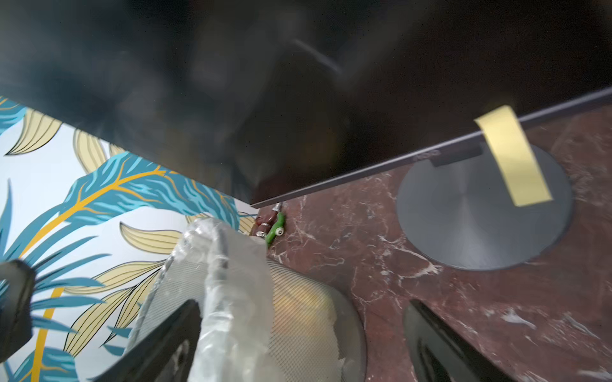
- Give the true size of the yellow sticky note @ [500, 125] along its longest axis.
- About 7.2cm
